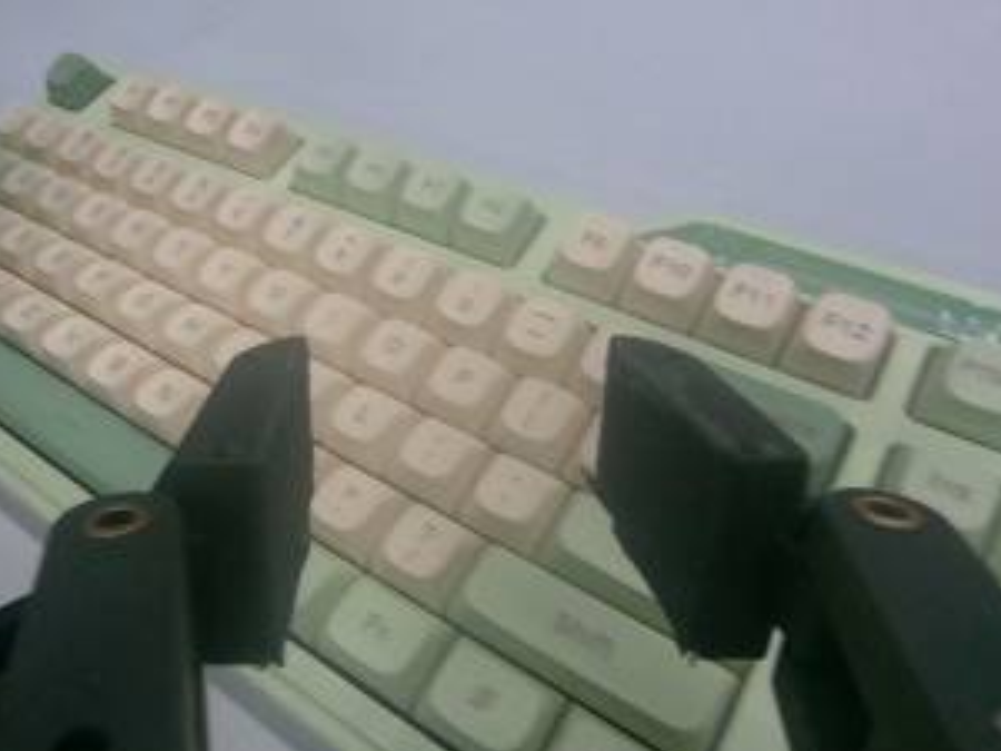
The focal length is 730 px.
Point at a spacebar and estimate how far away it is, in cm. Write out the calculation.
Pixel: (95, 445)
Edge pixels: (26, 442), (64, 383)
Size in the image = √((64 - 26)² + (442 - 383)²) = 70 px
Physical size ≈ 1.7 cm
Depth = focal length · physical size / size in the image = 730 · 1.7 / 70 = 17.7 cm
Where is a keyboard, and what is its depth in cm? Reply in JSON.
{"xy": [148, 228], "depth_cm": 21.1}
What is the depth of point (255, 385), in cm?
9.1
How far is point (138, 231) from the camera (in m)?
0.211
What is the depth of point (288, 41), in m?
0.327
